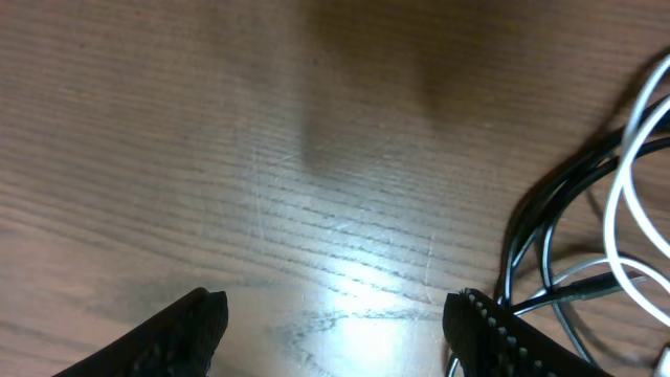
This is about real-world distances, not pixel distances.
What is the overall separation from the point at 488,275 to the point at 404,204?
0.057m

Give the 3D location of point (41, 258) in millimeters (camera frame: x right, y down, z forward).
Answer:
(-167, 39, 190)

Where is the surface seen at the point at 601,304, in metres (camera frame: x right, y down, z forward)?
(0.131, 0.057, 0.168)

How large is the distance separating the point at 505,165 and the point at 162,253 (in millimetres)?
177

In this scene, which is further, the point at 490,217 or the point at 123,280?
the point at 123,280

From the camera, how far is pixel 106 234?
0.181m

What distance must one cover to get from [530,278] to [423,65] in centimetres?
11.5

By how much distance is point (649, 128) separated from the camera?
13.8cm

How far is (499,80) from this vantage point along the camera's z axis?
0.141 m

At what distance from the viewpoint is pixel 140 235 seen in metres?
0.179

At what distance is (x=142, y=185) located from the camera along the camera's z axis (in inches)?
6.70

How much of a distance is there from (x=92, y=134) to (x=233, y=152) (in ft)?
0.234

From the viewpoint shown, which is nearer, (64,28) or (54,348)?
(64,28)

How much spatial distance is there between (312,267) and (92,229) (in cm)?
12.0

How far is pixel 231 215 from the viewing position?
0.171 m

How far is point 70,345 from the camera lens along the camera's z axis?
0.208m

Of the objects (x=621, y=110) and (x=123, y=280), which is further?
(x=123, y=280)

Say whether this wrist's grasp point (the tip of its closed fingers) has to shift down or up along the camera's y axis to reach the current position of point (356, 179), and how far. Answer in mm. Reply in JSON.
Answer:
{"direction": "up", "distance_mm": 38}

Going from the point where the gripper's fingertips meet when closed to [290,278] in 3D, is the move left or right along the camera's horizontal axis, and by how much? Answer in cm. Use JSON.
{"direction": "left", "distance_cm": 2.4}

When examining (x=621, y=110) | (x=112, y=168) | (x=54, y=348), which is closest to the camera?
(x=621, y=110)

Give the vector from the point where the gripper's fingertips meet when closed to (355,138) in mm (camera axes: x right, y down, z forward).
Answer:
(9, -56, 58)

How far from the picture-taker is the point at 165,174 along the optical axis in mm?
167

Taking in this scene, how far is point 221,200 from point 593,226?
6.97 inches

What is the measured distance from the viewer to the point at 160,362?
6.9cm

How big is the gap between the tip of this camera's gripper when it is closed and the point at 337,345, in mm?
108

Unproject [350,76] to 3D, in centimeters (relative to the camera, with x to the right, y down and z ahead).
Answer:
(0.5, -4.8, 14.6)

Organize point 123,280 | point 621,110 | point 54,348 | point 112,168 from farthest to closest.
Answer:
point 54,348
point 123,280
point 112,168
point 621,110
